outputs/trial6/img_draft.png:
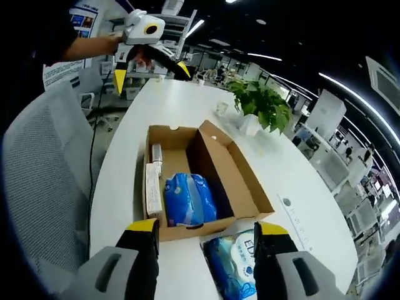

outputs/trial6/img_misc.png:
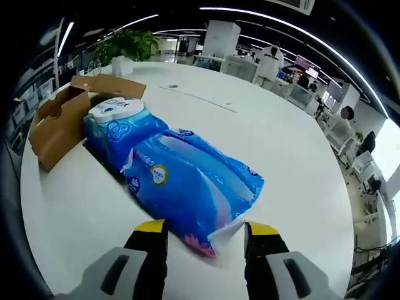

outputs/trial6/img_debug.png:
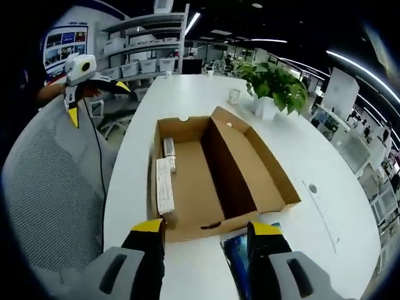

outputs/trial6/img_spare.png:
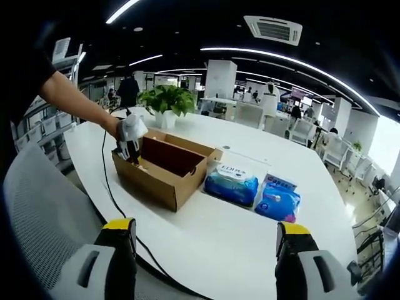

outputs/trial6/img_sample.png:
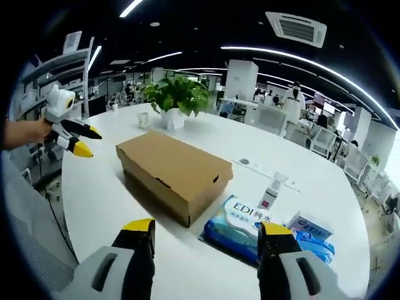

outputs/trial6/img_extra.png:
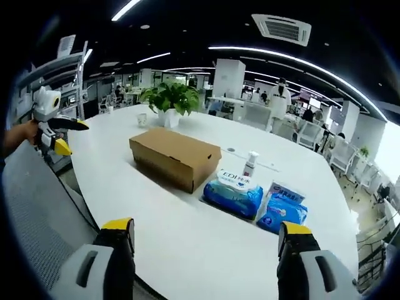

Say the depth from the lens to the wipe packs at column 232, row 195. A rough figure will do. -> 309 mm
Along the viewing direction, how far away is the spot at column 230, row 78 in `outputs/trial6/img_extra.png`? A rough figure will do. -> 4493 mm
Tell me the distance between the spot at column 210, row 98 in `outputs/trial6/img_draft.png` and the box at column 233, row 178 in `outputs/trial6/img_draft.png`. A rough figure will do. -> 961 mm
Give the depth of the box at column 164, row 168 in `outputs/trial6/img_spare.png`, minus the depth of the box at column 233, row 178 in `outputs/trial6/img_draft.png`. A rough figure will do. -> 124 mm
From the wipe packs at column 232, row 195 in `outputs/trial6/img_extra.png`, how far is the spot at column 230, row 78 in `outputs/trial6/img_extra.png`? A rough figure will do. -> 5492 mm
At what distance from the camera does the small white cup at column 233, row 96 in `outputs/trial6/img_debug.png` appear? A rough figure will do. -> 685 mm
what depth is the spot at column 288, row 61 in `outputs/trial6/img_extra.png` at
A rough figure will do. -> 3002 mm
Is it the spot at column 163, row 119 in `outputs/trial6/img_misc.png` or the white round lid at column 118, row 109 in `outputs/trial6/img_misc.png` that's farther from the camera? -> The spot at column 163, row 119 in `outputs/trial6/img_misc.png`
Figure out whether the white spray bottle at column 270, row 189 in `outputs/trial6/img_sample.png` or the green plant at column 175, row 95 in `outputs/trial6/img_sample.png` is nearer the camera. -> The white spray bottle
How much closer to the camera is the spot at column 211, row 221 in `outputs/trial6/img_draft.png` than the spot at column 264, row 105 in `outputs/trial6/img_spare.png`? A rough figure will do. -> 2182 mm
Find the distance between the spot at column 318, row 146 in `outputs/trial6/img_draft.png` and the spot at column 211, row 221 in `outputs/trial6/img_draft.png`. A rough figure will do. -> 4531 mm
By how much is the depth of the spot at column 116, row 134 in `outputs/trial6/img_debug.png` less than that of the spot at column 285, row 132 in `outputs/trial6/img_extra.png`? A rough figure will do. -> 908 mm
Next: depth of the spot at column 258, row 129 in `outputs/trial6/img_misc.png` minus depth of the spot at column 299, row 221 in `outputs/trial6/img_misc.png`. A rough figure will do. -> 153 mm
